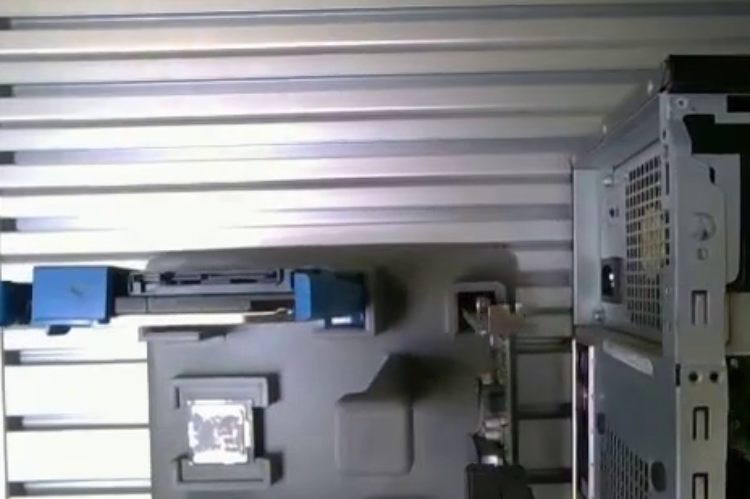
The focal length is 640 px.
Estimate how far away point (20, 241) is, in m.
0.378
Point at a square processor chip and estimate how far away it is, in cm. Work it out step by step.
Position in the image: (219, 422)
Opposite edges: (188, 431), (252, 431)
Apparent span = 252 - 188 = 64 px
Physical span ~ 3.6 cm
Depth = focal length * physical span / apparent span = 640 * 3.6 / 64 = 36.0 cm
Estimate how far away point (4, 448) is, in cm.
37.9
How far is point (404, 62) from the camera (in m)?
0.377
